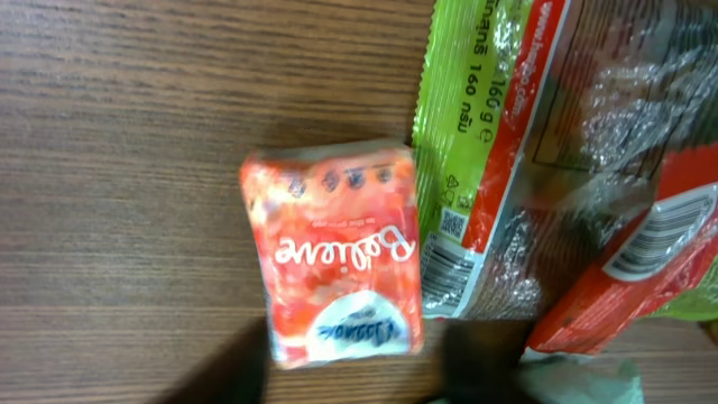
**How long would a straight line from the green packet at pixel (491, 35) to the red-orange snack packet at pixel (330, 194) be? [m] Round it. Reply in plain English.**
The distance is about 0.07 metres.

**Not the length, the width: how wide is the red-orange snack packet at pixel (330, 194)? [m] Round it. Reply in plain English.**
I'd estimate 0.05 metres.

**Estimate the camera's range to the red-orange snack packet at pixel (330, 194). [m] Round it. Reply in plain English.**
I'd say 0.10 metres.

